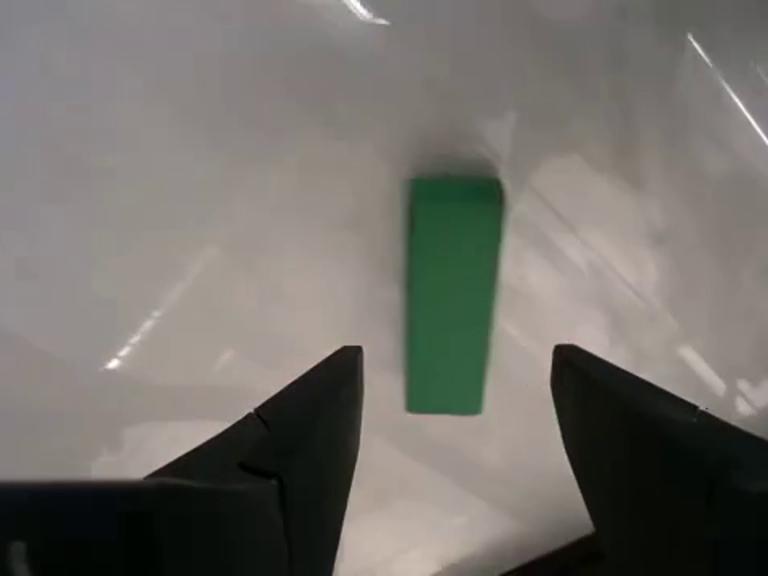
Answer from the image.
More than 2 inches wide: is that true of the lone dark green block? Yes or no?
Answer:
No.
